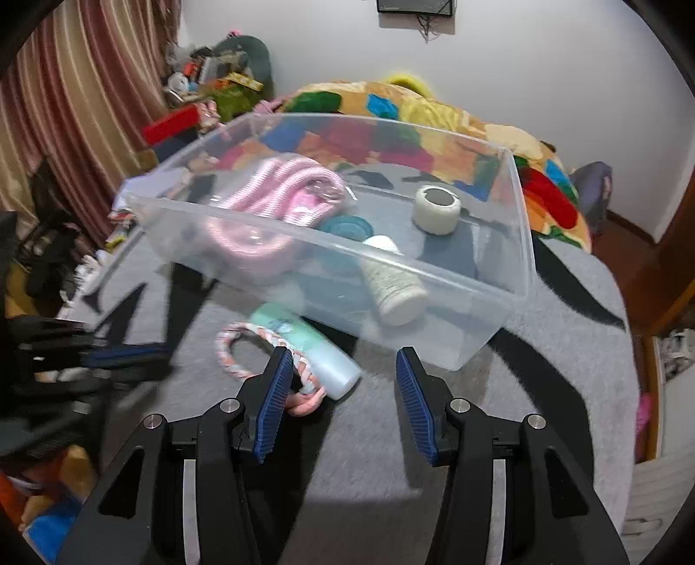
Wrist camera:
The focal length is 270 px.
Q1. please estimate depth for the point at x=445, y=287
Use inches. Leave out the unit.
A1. 3.5

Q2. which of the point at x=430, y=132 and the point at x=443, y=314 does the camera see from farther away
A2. point at x=430, y=132

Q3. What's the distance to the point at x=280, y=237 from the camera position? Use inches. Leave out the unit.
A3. 4.3

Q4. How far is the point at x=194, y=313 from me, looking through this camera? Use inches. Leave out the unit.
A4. 6.7

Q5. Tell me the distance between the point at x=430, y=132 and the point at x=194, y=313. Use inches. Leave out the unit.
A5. 8.9

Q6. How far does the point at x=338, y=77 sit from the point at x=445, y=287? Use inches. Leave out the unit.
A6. 69.9

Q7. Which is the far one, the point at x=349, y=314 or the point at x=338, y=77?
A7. point at x=338, y=77

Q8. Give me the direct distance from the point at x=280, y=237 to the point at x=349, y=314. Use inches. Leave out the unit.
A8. 2.1

